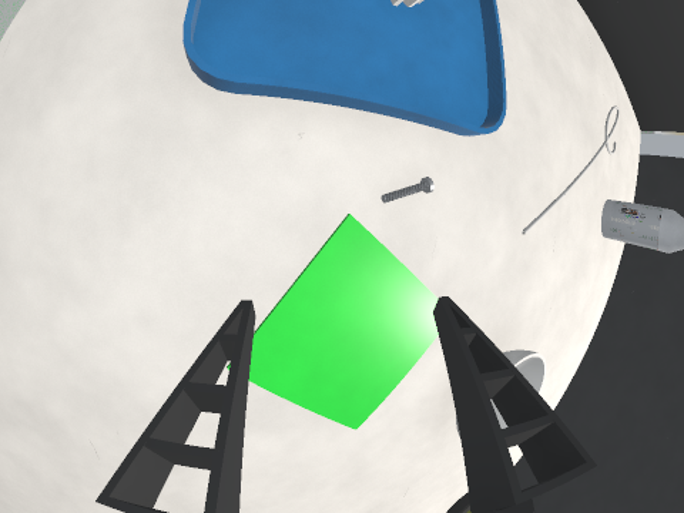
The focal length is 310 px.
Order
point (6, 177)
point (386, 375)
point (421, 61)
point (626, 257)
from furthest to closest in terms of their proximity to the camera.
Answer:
point (626, 257)
point (386, 375)
point (421, 61)
point (6, 177)

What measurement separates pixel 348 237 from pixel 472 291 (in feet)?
0.369

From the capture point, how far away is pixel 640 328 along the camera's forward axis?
34.1 cm

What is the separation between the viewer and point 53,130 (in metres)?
0.095

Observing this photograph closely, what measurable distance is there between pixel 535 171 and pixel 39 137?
0.342 m

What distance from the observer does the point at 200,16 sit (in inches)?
4.28

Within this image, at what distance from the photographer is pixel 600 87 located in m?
0.261

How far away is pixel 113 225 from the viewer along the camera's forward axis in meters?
0.119

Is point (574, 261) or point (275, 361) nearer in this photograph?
point (275, 361)

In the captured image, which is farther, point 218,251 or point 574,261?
point 574,261

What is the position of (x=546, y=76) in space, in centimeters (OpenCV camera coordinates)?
(19.7, -16.7, 21.0)

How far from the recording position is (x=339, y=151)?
15.5 centimetres

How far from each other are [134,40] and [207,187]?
3.59 inches

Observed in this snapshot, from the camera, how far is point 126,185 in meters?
0.118

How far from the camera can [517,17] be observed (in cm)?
18.7

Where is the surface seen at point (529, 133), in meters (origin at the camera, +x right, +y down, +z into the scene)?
(0.158, -0.101, 0.210)

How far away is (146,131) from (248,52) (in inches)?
2.52
